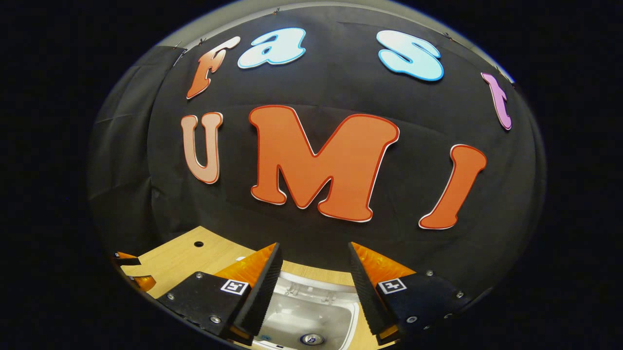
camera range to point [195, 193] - 53.0 cm
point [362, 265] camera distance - 9.5 cm
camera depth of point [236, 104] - 32.5 cm
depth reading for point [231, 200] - 46.5 cm
